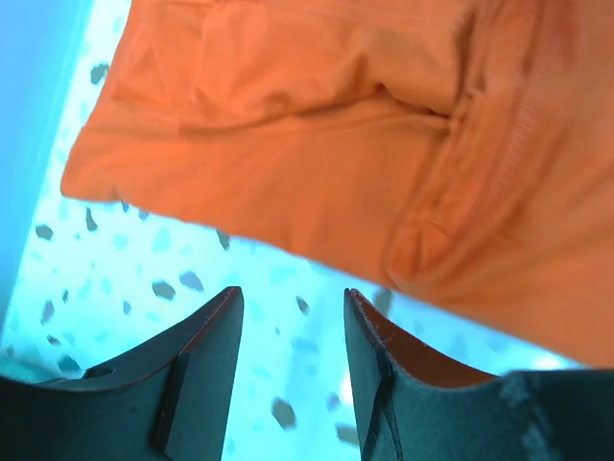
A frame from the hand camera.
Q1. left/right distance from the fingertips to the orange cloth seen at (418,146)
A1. 6.5 cm right.

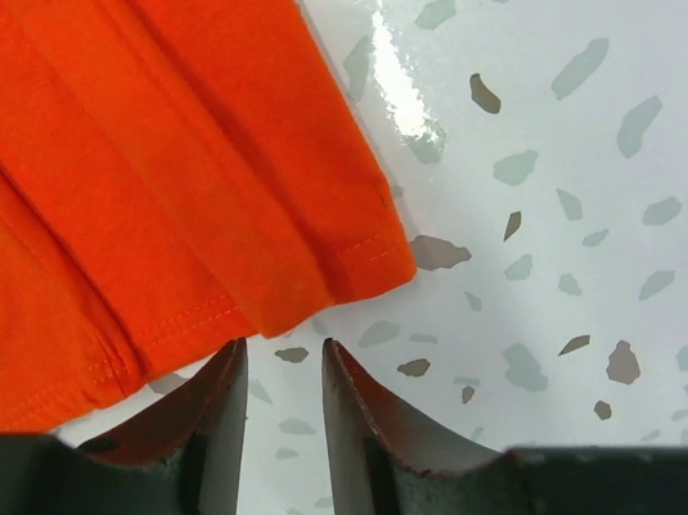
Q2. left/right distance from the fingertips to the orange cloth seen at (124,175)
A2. 5.5 cm left.

